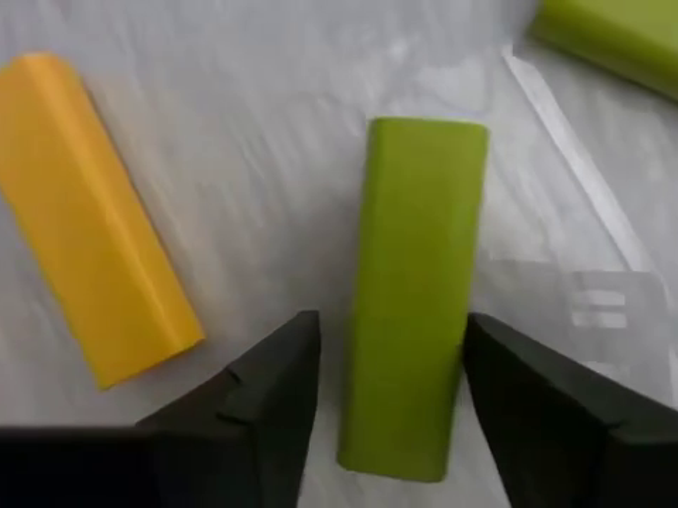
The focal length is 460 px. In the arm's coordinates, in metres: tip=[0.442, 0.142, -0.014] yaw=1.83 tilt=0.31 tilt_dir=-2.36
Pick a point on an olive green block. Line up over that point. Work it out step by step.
Olive green block: at (411, 282)
Spot straight below the gripper: (395, 333)
Offset right in the picture: about 0.004 m
Offset up in the picture: about 0.016 m
Picture right, in the arm's axes = (cos(yaw), sin(yaw)) = (cos(1.83), sin(1.83)) = (-0.256, 0.967)
Picture up, in the arm's axes = (-sin(yaw), cos(yaw)) = (-0.967, -0.256)
Move = offset right * picture right + offset up * picture up = 0.004 * (-0.256, 0.967) + 0.016 * (-0.967, -0.256) = (-0.016, 0.000) m
Goal = tip + move = (0.442, 0.142) + (-0.016, 0.000) = (0.426, 0.142) m
Length of the move = sqrt((-0.016)^2 + 0.000^2) = 0.016 m
Lined up already (within 0.02 m)? 0.016 < 0.02, so yes
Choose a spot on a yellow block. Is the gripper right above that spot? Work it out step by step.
Yellow block: at (79, 212)
Spot straight below the gripper: (395, 333)
Offset right in the picture: about -0.064 m
Offset up in the picture: about 0.028 m
Picture right, in the arm's axes = (cos(yaw), sin(yaw)) = (cos(1.83), sin(1.83)) = (-0.256, 0.967)
Picture up, in the arm's axes = (-sin(yaw), cos(yaw)) = (-0.967, -0.256)
Move = offset right * picture right + offset up * picture up = -0.064 * (-0.256, 0.967) + 0.028 * (-0.967, -0.256) = (-0.011, -0.069) m
Goal = tip + move = (0.442, 0.142) + (-0.011, -0.069) = (0.431, 0.073) m
Length of the move = sqrt((-0.011)^2 + (-0.069)^2) = 0.070 m
Lined up (within 0.02 m)? 0.070 >= 0.02, so no
